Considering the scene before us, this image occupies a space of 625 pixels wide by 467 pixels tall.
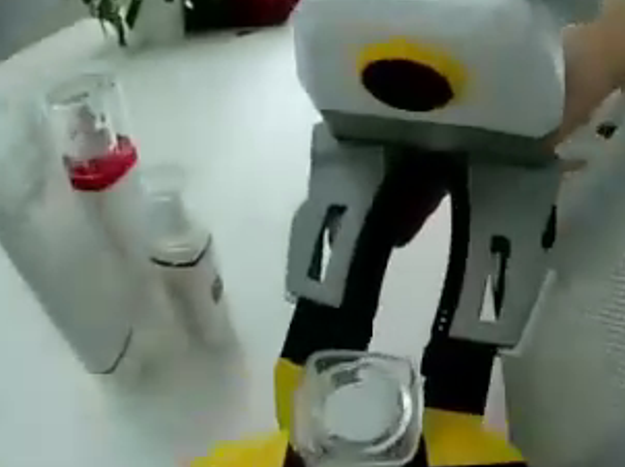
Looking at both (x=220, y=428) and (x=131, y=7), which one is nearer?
(x=220, y=428)

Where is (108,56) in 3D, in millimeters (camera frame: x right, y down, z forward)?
(-450, -378, 826)

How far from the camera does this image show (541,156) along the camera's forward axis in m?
0.121

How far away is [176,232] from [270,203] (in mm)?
190

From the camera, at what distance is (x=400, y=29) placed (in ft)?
0.284

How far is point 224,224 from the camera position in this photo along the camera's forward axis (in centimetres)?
36.9

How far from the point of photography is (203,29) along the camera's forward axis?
937 mm

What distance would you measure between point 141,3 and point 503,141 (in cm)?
89.9

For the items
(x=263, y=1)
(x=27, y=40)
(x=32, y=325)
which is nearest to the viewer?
(x=32, y=325)

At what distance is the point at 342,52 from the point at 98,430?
24.4 centimetres

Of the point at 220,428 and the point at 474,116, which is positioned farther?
the point at 220,428

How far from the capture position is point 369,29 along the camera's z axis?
0.294 ft

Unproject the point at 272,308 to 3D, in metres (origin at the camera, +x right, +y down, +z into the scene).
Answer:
(-0.028, 0.052, 0.297)

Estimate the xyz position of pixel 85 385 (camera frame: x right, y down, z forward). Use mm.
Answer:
(-148, 98, 245)

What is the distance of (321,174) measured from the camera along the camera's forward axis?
0.154m

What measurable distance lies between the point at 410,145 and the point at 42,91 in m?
0.813

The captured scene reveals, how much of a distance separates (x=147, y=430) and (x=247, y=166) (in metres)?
0.286

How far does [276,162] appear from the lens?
447 mm

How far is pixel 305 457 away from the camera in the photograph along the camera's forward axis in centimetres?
8.9

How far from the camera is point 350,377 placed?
4.26 inches

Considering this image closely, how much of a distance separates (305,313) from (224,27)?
3.157ft

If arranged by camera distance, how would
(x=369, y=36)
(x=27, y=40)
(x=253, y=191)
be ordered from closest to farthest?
(x=369, y=36), (x=253, y=191), (x=27, y=40)

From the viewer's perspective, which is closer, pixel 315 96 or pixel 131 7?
pixel 315 96
